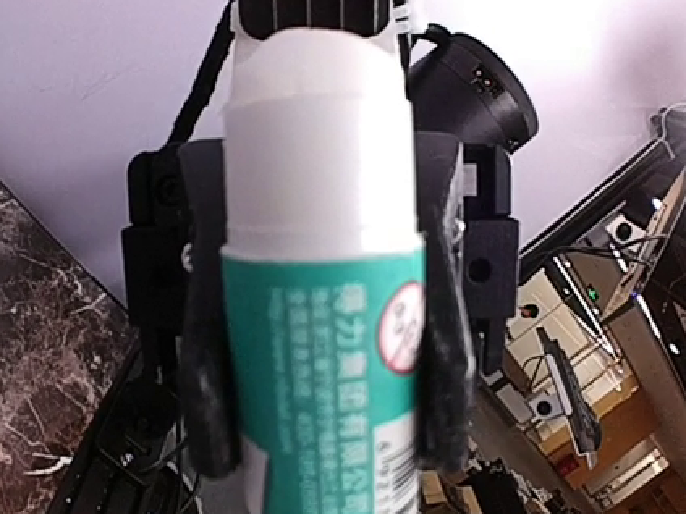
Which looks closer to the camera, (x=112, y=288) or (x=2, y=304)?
(x=2, y=304)

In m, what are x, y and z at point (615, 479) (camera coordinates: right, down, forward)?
(2.788, 2.216, 4.862)

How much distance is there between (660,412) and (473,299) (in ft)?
20.13

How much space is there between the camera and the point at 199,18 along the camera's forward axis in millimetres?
628

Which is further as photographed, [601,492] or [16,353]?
[601,492]

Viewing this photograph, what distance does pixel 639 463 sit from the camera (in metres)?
4.85

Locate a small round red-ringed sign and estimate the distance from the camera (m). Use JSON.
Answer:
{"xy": [402, 349], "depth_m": 0.056}

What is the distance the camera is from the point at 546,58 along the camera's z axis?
668 mm

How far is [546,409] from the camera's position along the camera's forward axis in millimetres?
792

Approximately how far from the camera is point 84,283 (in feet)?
2.07

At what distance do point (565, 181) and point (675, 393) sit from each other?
224.04 inches

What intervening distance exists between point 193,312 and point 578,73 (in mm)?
741

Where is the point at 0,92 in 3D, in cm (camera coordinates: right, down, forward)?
(-45.9, -22.7, 63.0)

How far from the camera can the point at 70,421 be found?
0.46 m

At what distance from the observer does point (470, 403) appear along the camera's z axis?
0.207 ft

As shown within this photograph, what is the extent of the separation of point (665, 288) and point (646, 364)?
851mm

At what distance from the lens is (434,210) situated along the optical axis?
0.09 meters

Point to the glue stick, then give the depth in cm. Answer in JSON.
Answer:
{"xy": [317, 183], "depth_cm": 5.0}

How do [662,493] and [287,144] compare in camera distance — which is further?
[662,493]
